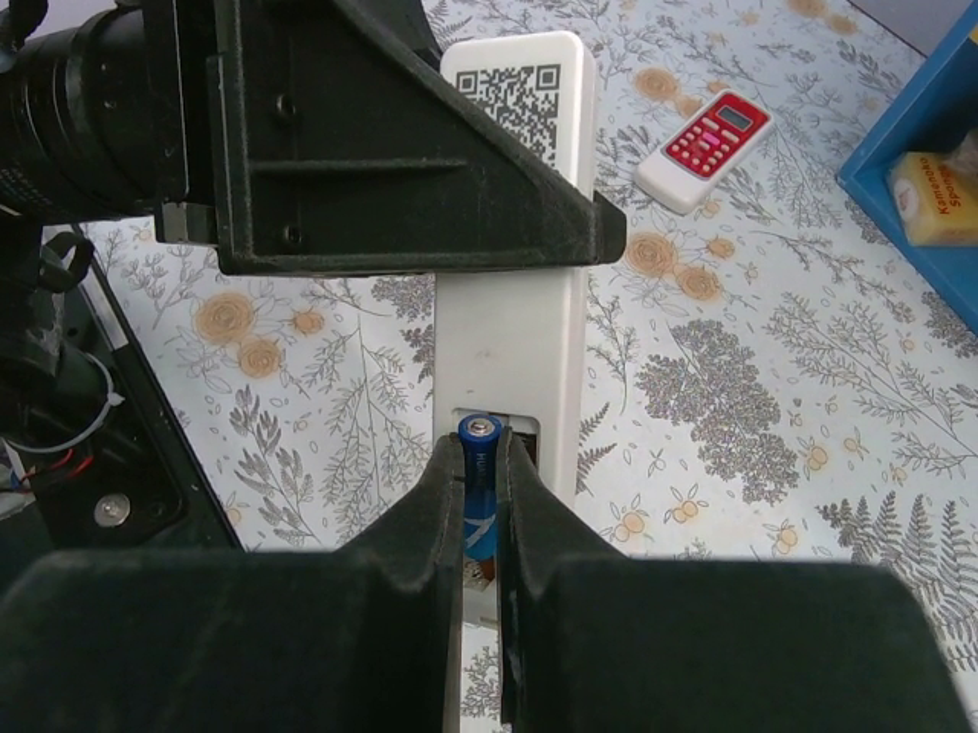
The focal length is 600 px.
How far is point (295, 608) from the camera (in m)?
0.032
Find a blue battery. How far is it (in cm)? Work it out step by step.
Position in the image: (480, 431)
Edges: (480, 414), (480, 559)
Apparent span = 559 − 414 = 145 px
True span ≈ 3.7 cm
Distance from the camera = focal length × true span ÷ apparent span = 600 × 3.7 ÷ 145 = 15.3 cm
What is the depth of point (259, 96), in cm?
13.5
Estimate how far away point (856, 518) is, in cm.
36.5
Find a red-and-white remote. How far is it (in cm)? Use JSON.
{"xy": [680, 174], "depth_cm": 45.4}
